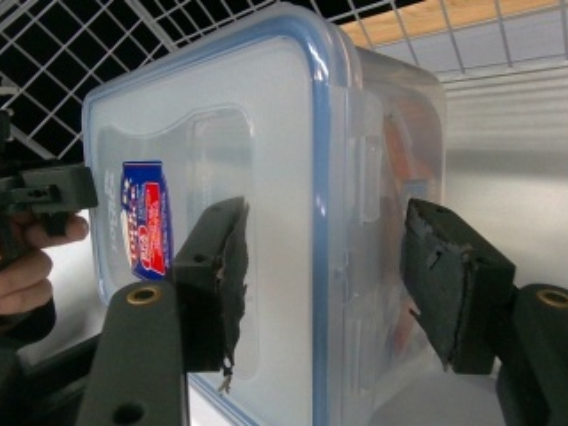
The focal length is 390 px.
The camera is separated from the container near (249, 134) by 9.5 cm.
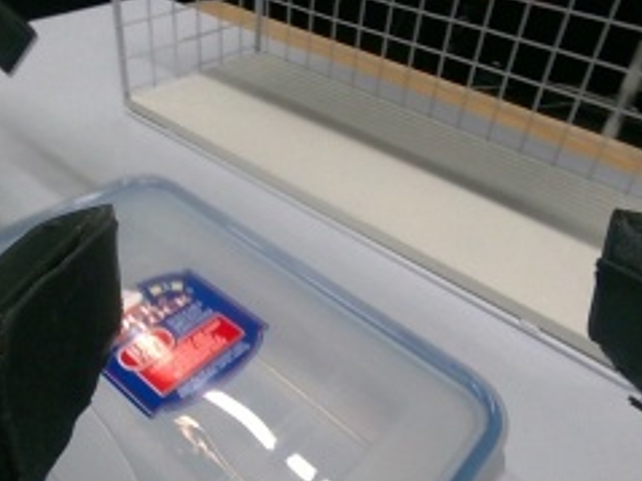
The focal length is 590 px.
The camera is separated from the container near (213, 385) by 17.9 cm.
